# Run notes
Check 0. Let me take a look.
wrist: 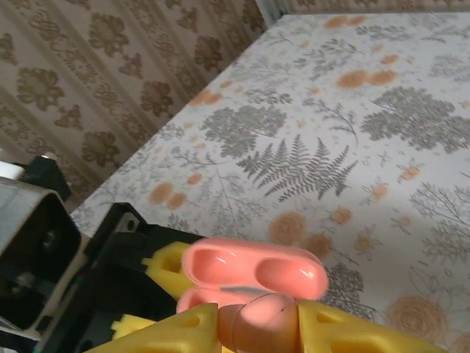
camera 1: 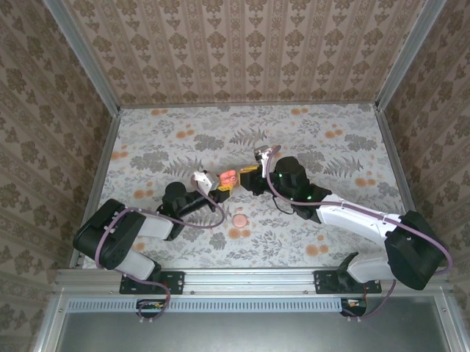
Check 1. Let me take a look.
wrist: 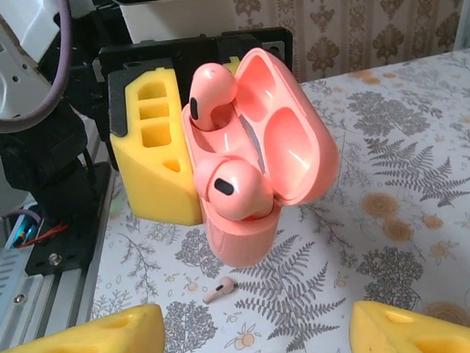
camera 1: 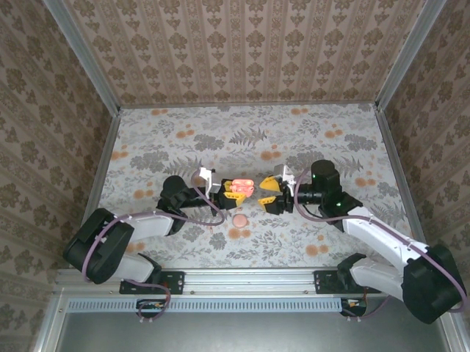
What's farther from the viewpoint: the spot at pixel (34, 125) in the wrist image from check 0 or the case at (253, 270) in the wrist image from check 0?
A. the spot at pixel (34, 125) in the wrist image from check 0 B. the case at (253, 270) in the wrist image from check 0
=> A
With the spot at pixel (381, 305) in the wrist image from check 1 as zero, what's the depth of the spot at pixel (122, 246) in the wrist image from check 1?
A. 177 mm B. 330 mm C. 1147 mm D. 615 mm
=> B
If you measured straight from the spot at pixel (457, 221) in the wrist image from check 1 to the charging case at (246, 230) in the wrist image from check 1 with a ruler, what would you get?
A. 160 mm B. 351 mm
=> B
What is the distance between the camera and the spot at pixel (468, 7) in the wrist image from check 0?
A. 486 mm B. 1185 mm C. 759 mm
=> A
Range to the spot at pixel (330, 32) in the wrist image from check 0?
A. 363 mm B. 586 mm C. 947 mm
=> B
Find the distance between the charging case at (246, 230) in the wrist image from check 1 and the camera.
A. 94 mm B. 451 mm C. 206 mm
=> A
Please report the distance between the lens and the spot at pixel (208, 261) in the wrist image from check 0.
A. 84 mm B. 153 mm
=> B
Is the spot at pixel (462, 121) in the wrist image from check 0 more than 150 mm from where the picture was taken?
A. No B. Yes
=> B
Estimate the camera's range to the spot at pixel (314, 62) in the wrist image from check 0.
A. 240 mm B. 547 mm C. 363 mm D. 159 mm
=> B
